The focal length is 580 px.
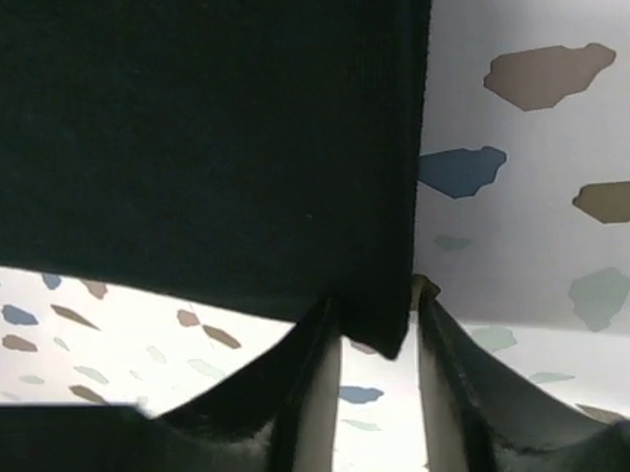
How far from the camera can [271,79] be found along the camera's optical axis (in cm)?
10.7

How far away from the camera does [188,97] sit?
4.61 inches

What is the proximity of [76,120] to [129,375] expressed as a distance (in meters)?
0.137

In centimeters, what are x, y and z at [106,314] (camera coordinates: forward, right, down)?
(20.8, -7.1, 2.7)

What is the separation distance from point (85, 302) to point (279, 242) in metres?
0.100

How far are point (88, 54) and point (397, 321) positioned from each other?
9.0 cm

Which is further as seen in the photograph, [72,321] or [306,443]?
[72,321]

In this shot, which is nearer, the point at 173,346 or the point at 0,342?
the point at 173,346

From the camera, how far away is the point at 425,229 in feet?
0.420

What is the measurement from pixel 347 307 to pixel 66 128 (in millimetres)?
77

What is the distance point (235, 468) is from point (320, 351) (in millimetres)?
59

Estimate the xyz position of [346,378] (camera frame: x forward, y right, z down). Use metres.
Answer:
(0.186, 0.010, 0.046)

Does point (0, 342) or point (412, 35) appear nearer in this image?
point (412, 35)

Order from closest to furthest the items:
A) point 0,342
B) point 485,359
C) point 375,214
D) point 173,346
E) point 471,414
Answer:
1. point 471,414
2. point 485,359
3. point 375,214
4. point 173,346
5. point 0,342

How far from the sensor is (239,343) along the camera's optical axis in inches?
7.58

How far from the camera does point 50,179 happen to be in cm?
14.9

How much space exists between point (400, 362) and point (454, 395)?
3.44 inches

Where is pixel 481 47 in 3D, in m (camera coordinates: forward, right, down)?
(0.094, 0.028, -0.032)

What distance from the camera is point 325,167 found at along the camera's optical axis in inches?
4.60

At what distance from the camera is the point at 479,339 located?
0.488 ft

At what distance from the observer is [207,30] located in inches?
4.13

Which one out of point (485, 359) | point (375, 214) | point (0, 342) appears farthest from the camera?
point (0, 342)

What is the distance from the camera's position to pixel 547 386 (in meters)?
0.153
